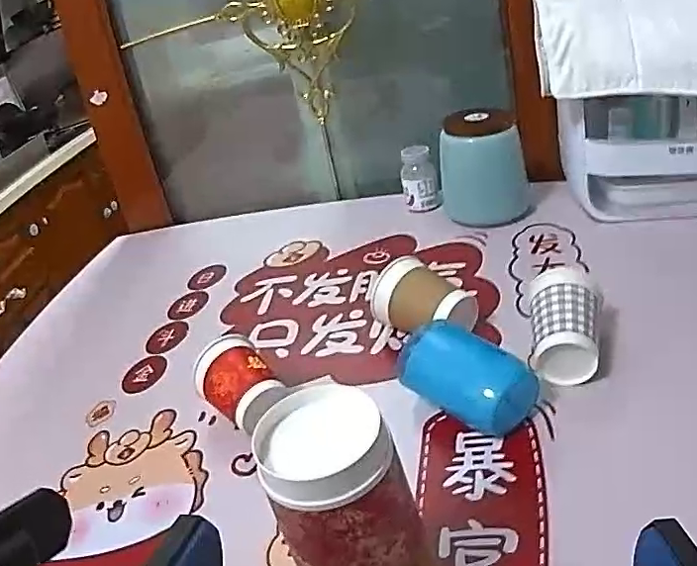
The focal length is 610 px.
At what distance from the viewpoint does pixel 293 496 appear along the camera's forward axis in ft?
0.851

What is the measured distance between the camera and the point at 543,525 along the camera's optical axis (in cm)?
38.6

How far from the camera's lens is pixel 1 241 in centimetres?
166.8

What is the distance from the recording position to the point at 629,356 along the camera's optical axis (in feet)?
1.688

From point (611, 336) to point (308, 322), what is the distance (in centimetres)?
32.6

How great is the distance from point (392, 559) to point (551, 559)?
5.74 inches

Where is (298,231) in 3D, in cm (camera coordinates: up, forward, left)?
(7.8, 90.1, 7.4)

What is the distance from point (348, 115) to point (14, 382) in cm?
63.4

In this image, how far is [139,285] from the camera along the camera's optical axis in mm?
875

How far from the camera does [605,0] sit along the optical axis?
613 mm

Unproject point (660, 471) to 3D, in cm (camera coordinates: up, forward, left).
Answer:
(-13.8, 39.7, -23.3)

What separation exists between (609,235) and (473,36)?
1.203ft

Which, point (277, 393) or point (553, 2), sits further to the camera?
point (553, 2)

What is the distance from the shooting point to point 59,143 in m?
2.084

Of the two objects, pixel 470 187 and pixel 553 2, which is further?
pixel 470 187

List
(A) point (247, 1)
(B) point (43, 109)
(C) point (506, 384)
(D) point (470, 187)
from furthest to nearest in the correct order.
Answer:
(B) point (43, 109) → (A) point (247, 1) → (D) point (470, 187) → (C) point (506, 384)

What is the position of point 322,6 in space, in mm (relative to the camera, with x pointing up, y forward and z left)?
(419, 853, 49)

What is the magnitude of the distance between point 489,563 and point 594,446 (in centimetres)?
13.4

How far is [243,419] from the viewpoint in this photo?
0.504m

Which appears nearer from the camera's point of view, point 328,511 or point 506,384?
point 328,511

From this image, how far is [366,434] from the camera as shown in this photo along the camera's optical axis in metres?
0.266

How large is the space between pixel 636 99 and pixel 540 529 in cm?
53.5

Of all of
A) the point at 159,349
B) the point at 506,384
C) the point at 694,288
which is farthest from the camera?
the point at 159,349
